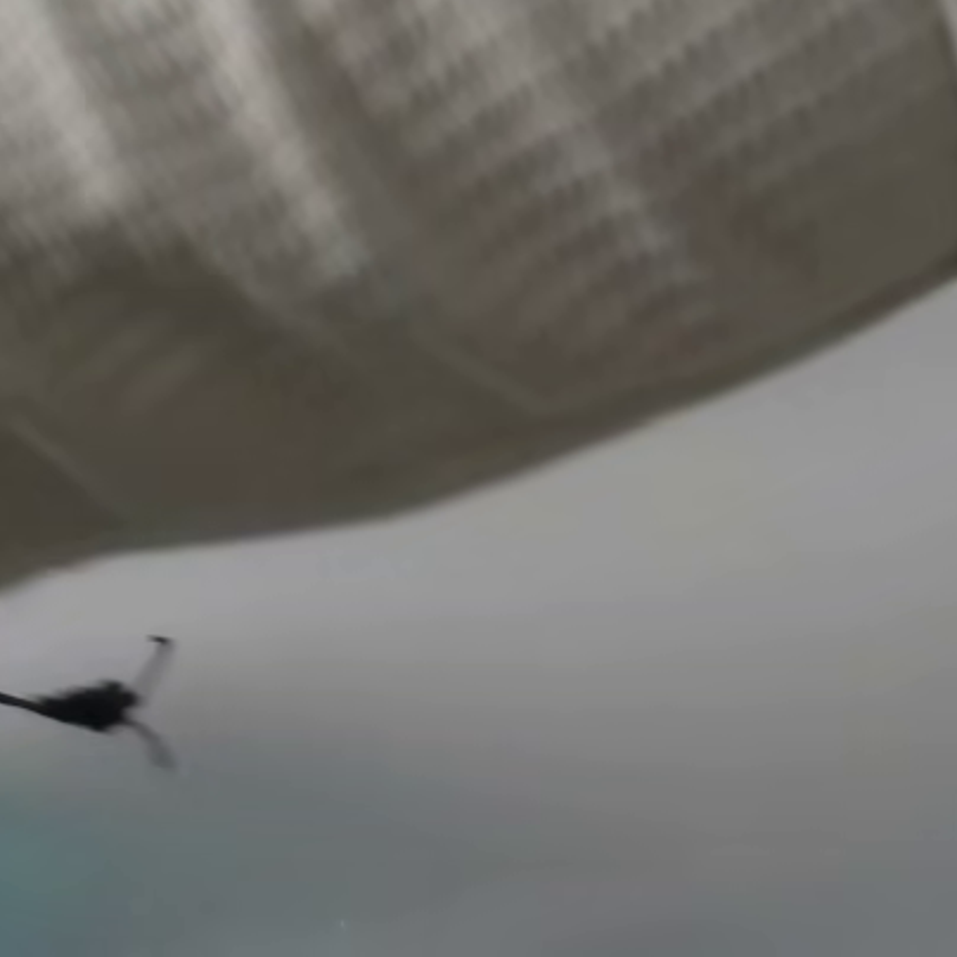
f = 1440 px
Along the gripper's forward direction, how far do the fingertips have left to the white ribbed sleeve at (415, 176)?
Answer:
About 7.4 centimetres.
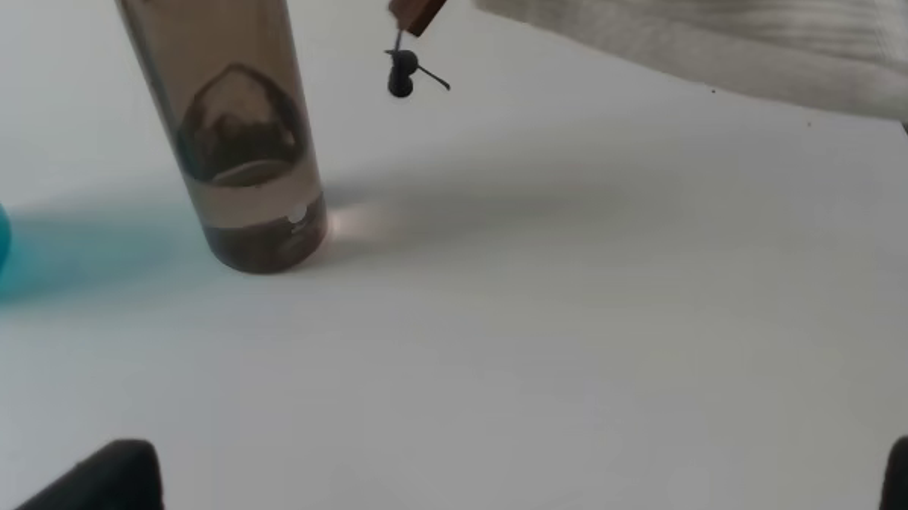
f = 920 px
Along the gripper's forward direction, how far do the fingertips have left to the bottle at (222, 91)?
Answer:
About 29.2 centimetres.
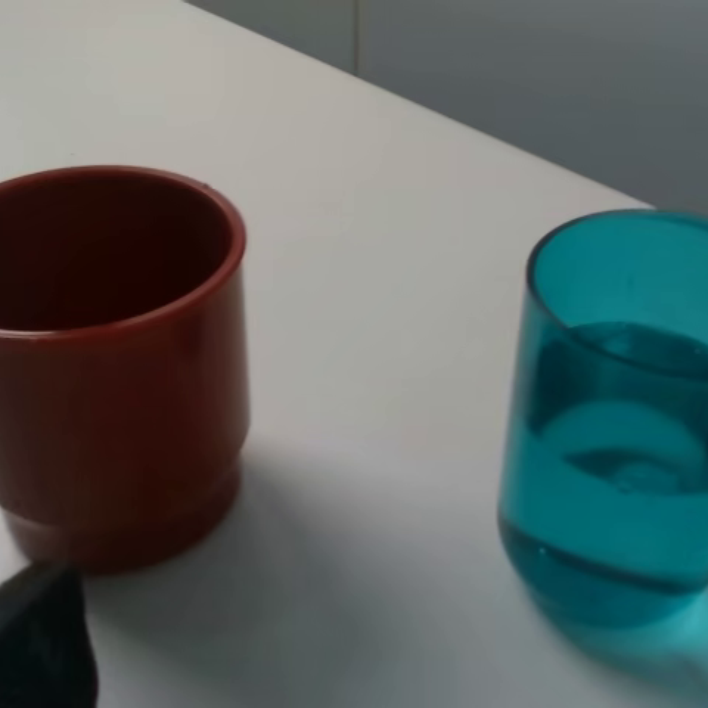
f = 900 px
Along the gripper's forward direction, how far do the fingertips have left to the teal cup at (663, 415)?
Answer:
About 8.1 centimetres.
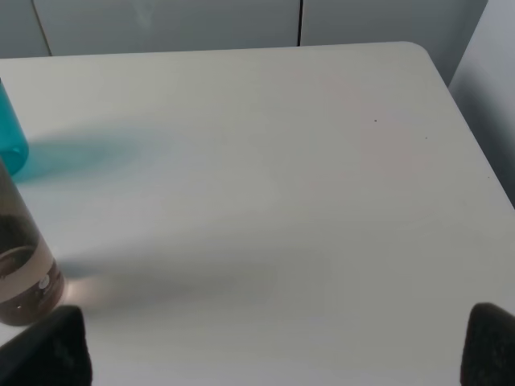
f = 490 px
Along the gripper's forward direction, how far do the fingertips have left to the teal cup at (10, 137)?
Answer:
About 37.7 centimetres.
